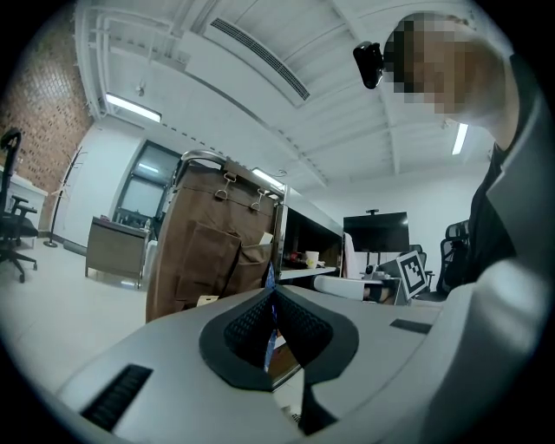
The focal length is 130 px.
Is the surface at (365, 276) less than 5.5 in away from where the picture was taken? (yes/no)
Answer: no
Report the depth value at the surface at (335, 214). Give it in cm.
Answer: 311.3 cm
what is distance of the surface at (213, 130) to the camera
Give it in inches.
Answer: 82.0 in
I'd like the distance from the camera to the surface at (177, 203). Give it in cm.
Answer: 26.9 cm
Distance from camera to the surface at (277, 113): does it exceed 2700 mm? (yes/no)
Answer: no
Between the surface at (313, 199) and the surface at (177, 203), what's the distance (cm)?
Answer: 373.2 cm
